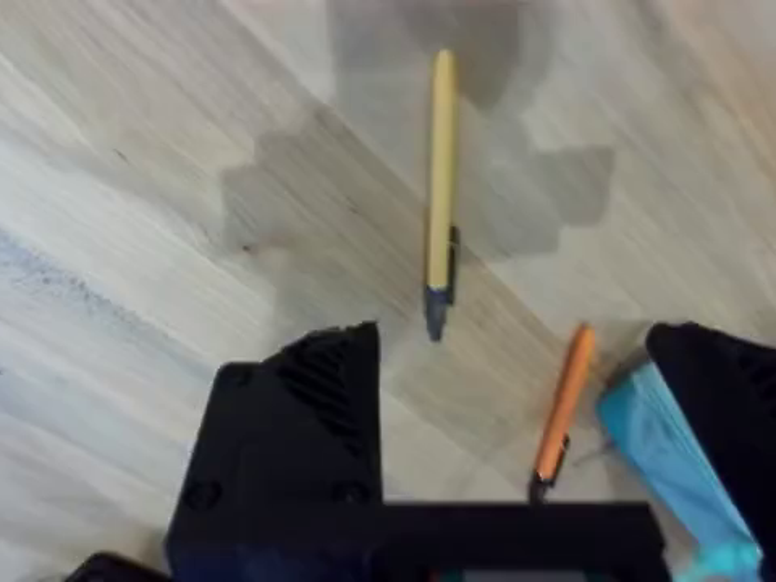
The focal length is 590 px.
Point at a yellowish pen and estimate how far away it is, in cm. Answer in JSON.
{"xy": [443, 235], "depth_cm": 29.0}
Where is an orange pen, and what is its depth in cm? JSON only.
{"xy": [555, 442], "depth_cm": 37.2}
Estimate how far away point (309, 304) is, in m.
0.303
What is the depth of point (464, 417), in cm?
36.0
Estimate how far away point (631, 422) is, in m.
0.345
